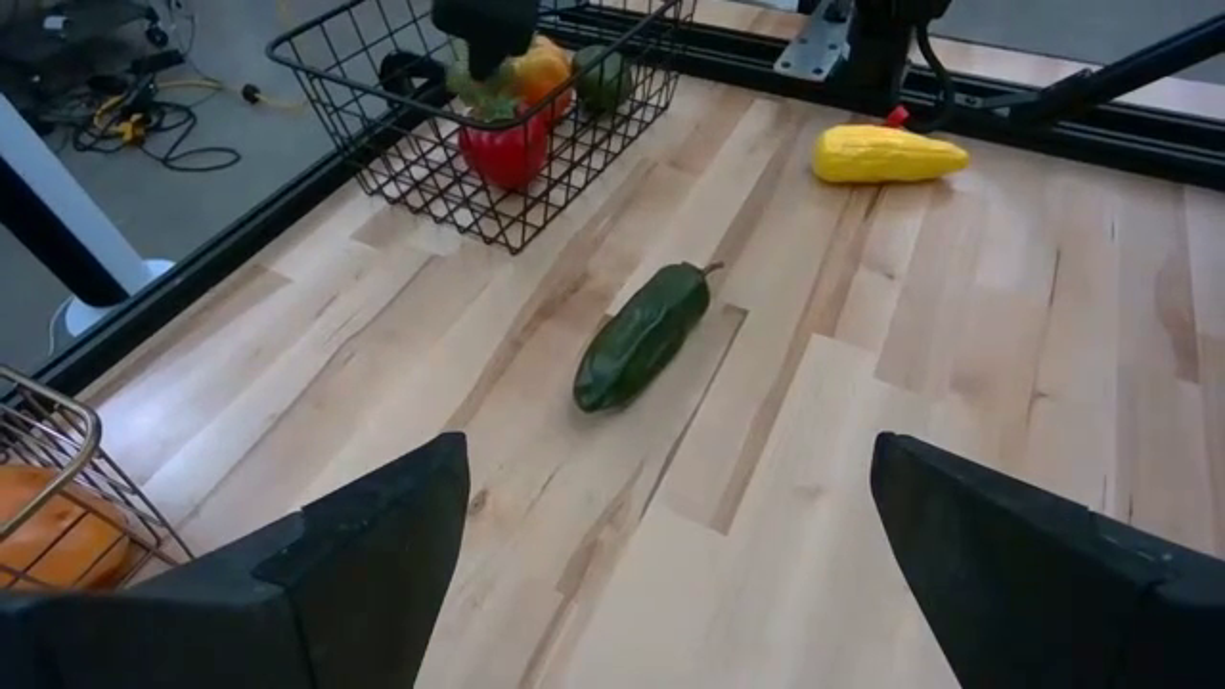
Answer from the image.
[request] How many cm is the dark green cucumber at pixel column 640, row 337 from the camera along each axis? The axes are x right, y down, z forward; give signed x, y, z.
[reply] (1.3, -0.8, 37.0)
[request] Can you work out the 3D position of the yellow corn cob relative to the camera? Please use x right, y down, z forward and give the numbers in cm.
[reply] (19.0, -15.5, 48.1)
